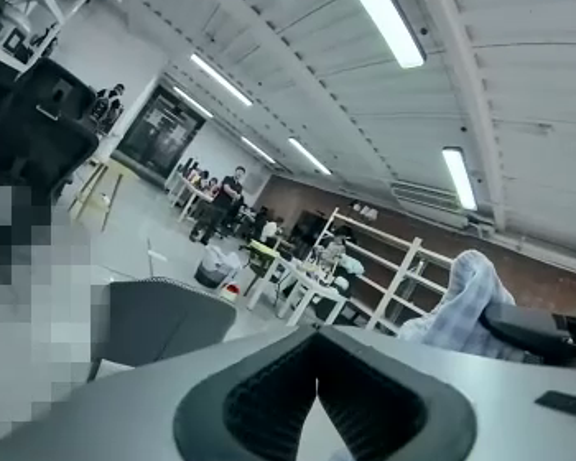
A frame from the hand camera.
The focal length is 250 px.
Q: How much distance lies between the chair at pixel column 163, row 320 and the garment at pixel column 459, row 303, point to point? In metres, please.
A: Roughly 0.73 m.
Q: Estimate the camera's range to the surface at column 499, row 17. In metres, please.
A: 0.89 m from the camera.
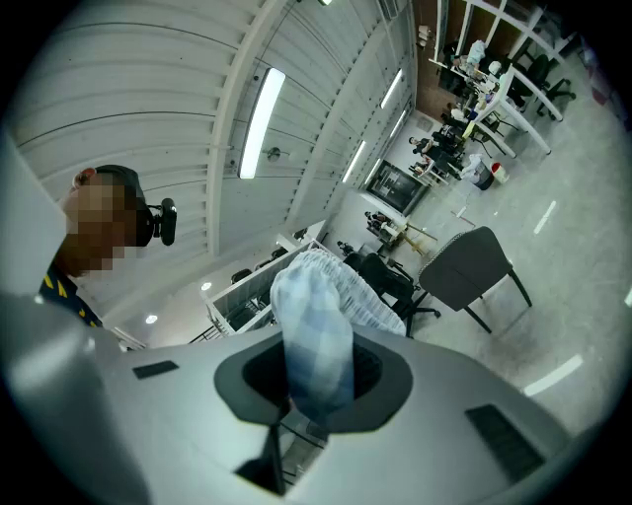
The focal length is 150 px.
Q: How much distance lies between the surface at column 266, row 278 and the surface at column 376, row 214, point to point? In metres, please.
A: Roughly 4.32 m.
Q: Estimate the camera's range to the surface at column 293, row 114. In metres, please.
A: 1.74 m from the camera.
